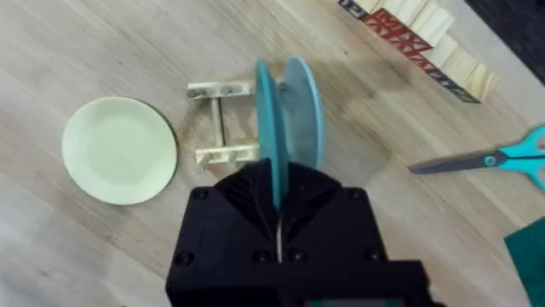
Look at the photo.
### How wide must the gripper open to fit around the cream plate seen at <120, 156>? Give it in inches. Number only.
4.5

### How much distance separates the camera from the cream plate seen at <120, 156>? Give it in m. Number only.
0.330

